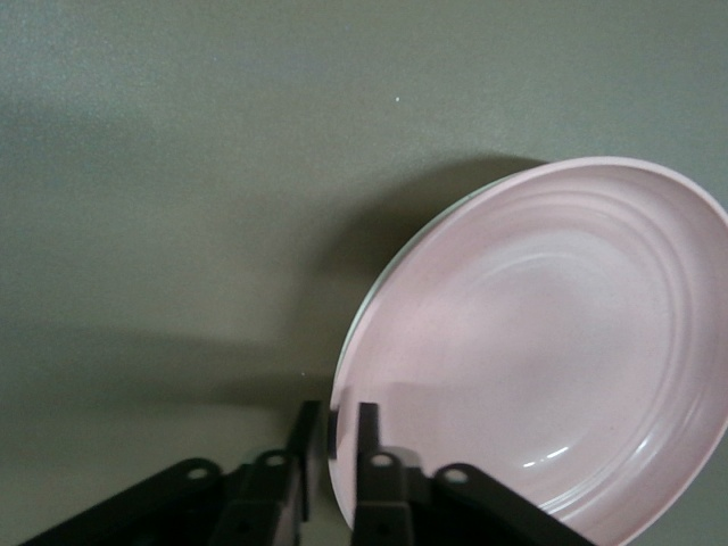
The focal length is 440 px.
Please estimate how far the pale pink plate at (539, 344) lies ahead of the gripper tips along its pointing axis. Looks like 15 millimeters.
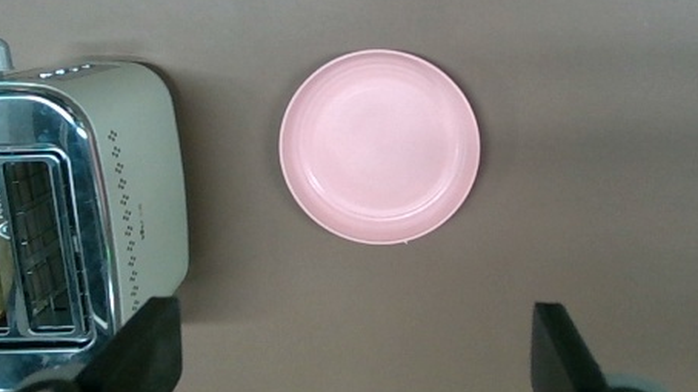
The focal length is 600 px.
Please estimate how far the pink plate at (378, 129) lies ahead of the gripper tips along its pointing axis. Looks like 445 millimeters.
